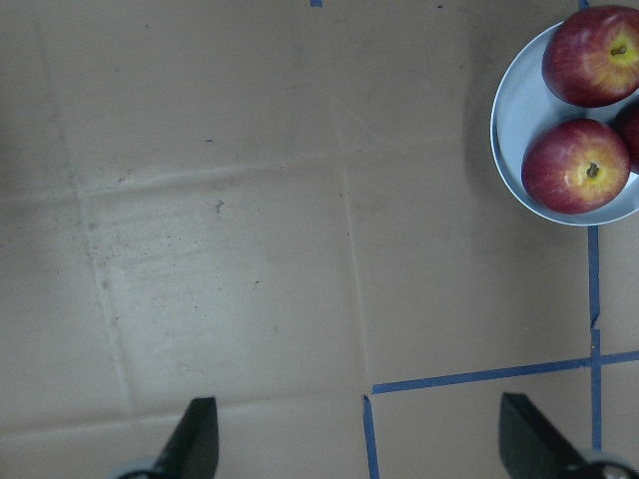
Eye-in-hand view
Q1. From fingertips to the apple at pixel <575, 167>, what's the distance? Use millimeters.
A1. 303 mm.

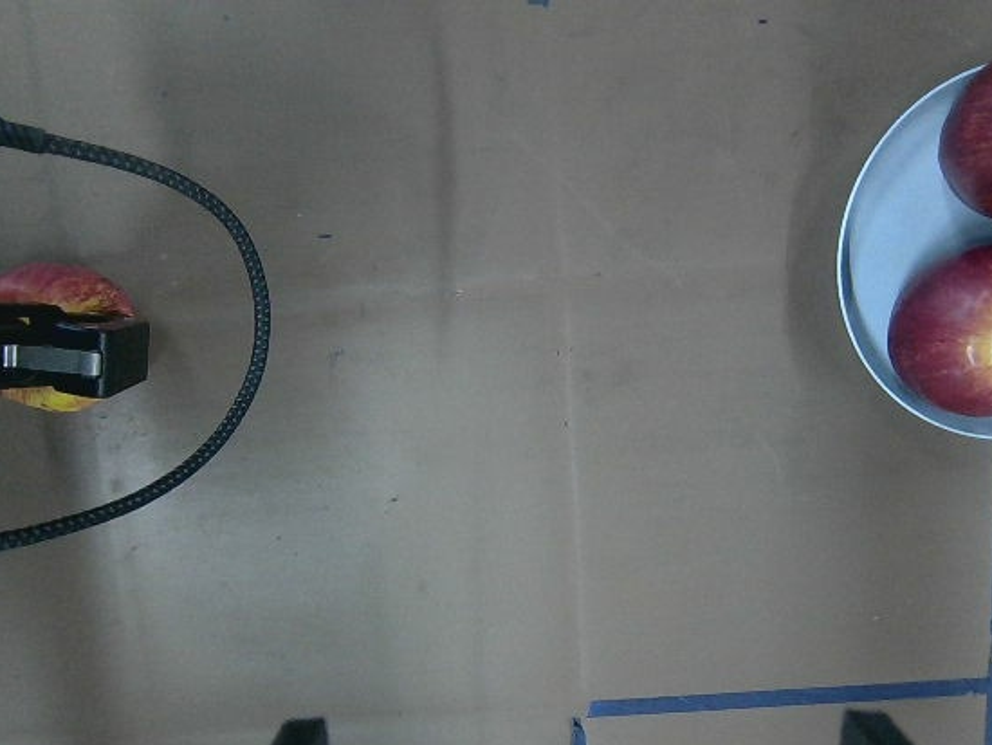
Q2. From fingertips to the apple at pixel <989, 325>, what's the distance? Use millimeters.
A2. 300 mm.

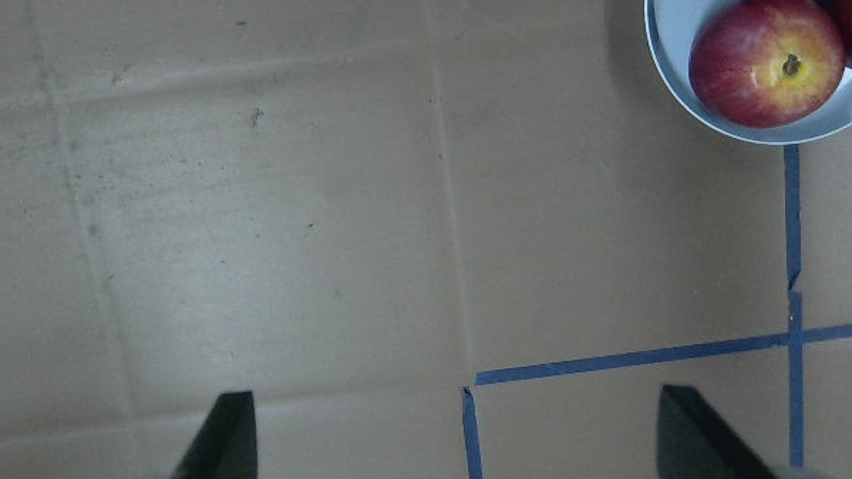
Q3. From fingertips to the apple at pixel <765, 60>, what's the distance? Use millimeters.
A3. 301 mm.

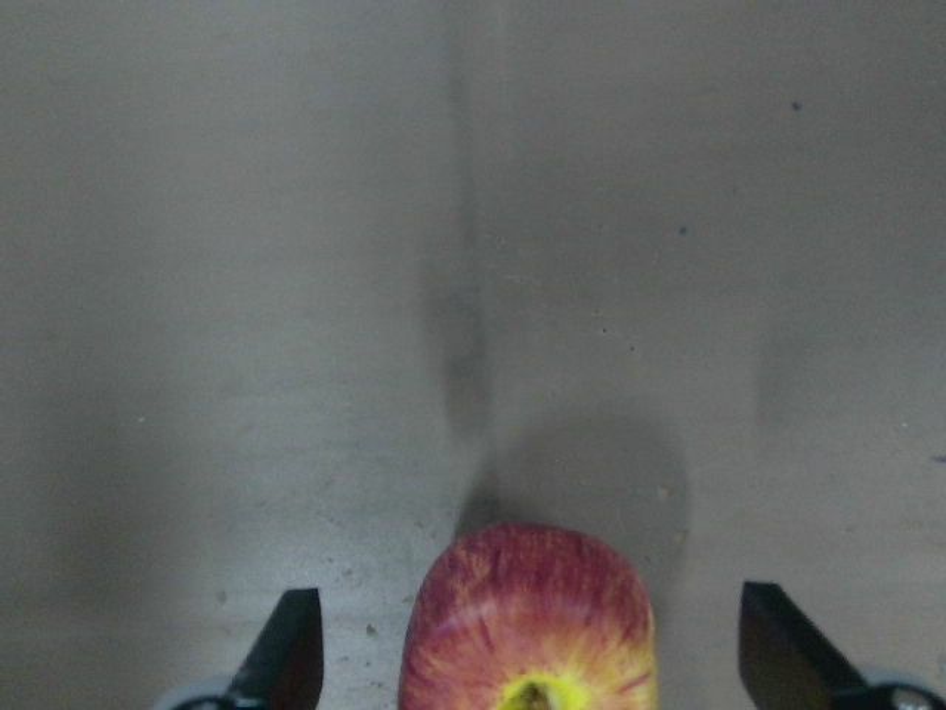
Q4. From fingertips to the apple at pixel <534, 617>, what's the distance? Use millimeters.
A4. 9 mm.

